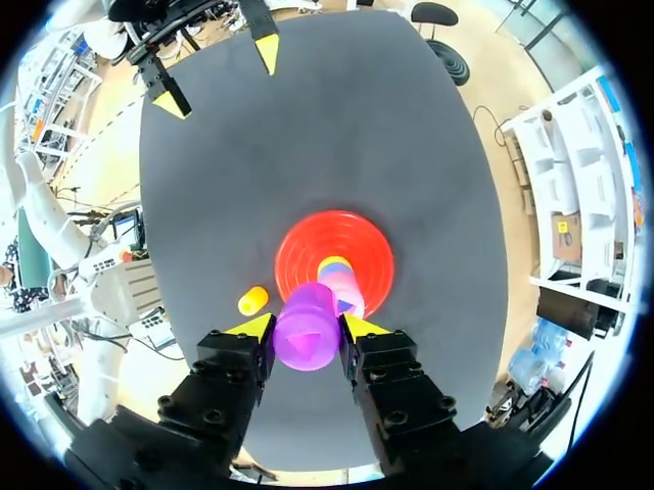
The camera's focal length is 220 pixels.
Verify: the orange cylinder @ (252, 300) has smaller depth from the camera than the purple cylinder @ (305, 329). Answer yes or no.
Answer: no
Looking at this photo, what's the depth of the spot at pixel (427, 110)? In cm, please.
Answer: The camera is 29.2 cm from the spot at pixel (427, 110).
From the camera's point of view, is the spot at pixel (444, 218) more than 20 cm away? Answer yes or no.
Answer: yes
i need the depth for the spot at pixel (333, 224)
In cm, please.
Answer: Its depth is about 29.3 cm.
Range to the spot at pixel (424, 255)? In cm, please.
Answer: The spot at pixel (424, 255) sits about 30.5 cm away.
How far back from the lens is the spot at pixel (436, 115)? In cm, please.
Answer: It's 29.1 cm away.
